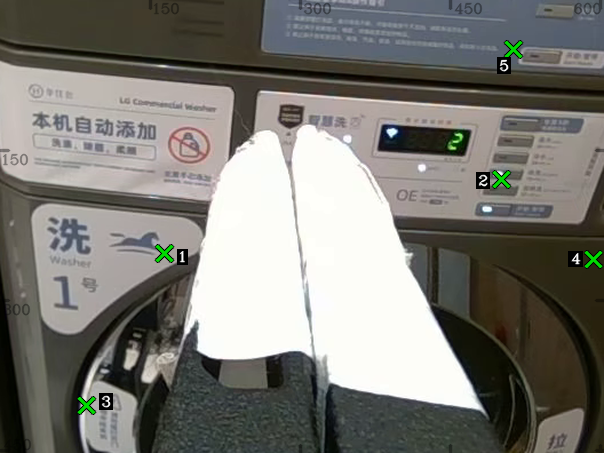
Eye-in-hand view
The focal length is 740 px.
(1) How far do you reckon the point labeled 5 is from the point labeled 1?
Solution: roughly 32.2 centimetres
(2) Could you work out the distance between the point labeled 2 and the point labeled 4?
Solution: roughly 13.5 centimetres
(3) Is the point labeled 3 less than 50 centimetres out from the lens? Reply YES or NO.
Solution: NO
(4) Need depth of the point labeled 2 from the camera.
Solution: roughly 61.0 centimetres
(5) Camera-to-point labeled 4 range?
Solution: roughly 68.0 centimetres
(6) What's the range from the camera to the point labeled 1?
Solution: roughly 63.7 centimetres
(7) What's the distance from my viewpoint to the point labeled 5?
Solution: roughly 54.2 centimetres
